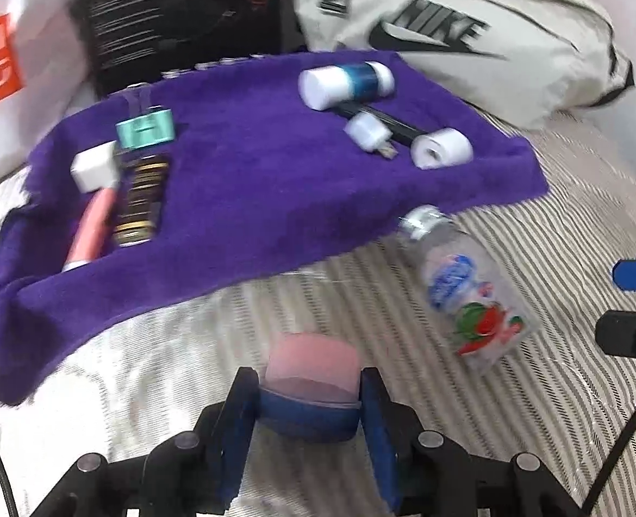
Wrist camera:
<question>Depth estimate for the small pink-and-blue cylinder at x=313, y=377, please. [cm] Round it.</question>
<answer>About 11 centimeters.</answer>
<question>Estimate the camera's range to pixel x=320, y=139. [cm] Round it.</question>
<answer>Close to 24 centimeters.</answer>
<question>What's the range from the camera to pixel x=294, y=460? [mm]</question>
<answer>It's about 116 millimeters away.</answer>
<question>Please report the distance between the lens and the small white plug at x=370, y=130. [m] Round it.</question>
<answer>Depth: 0.22 meters.</answer>
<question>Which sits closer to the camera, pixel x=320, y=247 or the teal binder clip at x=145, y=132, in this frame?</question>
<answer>Should be pixel x=320, y=247.</answer>
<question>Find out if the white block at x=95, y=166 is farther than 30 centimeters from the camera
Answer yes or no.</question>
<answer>no</answer>
